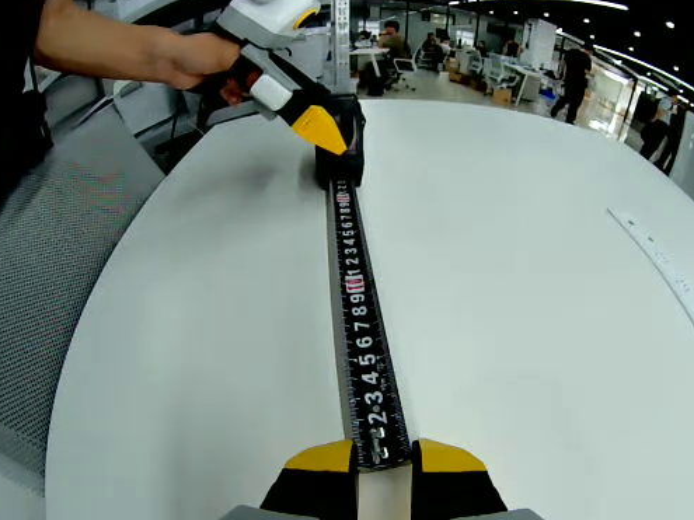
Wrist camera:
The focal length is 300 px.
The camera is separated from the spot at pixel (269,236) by 23 cm.
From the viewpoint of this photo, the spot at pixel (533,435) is 11 cm away.
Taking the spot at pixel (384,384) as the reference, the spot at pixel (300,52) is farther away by 82 cm.
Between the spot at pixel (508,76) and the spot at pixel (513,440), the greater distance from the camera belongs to the spot at pixel (508,76).
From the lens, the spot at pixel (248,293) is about 19 cm away.
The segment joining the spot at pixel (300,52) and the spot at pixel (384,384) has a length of 121 cm.
